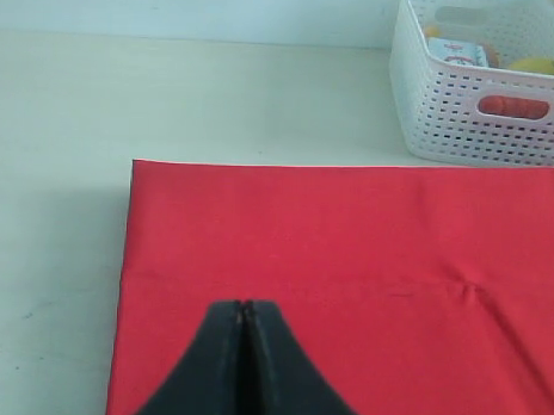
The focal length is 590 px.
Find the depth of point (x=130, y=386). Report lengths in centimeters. 28.4 centimeters
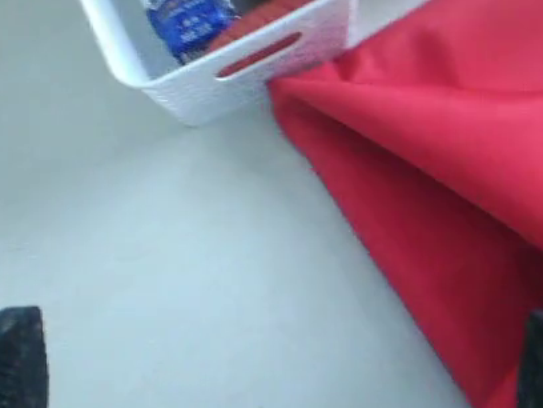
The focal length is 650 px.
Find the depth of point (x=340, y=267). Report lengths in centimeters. 38.7 centimeters
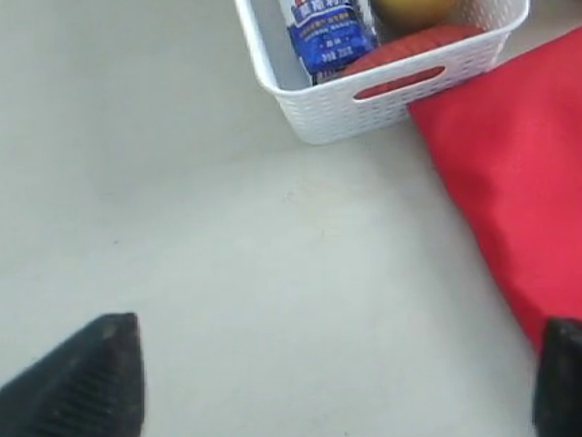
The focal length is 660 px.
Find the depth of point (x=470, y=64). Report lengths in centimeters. 36.6 centimeters
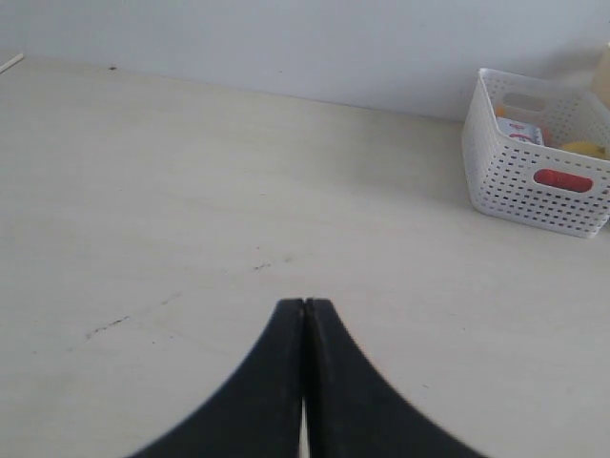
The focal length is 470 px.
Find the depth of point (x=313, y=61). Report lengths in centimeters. 64.2 centimeters
